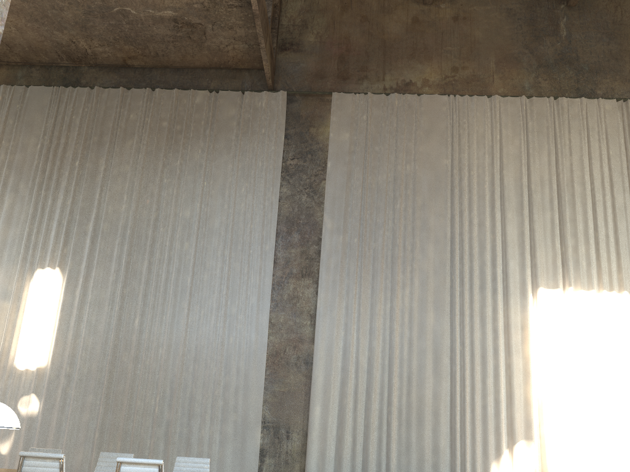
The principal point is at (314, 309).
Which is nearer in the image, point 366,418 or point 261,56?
point 366,418

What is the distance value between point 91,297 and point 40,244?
1.66m

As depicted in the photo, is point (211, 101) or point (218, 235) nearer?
point (218, 235)

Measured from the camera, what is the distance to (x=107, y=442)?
9925 mm

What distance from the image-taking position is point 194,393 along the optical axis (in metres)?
10.0

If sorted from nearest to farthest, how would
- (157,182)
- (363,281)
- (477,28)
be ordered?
(363,281)
(157,182)
(477,28)

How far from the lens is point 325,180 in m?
11.3

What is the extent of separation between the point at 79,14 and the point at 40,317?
6098 mm

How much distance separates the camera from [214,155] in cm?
1137

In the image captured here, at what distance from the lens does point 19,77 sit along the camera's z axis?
40.3ft

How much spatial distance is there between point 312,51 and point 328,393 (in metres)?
7.66

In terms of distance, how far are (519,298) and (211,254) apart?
19.8ft

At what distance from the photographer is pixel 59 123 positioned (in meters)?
11.7

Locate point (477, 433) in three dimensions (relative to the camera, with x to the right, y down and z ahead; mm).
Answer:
(2907, 2227, 9657)

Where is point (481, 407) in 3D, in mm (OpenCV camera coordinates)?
(3018, 1792, 9805)

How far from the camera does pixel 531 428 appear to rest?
9.62m

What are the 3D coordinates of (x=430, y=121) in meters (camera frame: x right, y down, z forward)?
(2.43, -3.94, 11.35)

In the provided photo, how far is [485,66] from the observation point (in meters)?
11.8

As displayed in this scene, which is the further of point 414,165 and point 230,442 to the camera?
point 414,165

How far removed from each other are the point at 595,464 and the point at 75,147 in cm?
1194

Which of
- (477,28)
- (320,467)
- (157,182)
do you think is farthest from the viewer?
(477,28)

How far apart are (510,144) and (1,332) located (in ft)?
35.7

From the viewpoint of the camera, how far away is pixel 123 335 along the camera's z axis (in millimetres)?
10460
